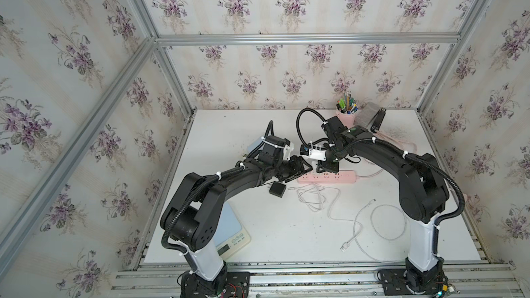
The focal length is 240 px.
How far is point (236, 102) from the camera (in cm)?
121.5
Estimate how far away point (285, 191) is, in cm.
93.7
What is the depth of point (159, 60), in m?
1.00
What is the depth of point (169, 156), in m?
1.09
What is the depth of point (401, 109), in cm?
124.6
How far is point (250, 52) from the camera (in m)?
1.03
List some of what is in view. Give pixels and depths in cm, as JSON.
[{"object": "thin white USB cable", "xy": [356, 216], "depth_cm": 88.3}, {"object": "aluminium enclosure frame", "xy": [158, 39], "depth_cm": 93.5}, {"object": "aluminium base rail", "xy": [494, 282], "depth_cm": 76.2}]
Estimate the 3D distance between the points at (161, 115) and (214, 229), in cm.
71.3
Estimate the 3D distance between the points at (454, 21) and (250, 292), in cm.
118.8
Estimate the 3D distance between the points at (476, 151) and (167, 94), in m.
1.28
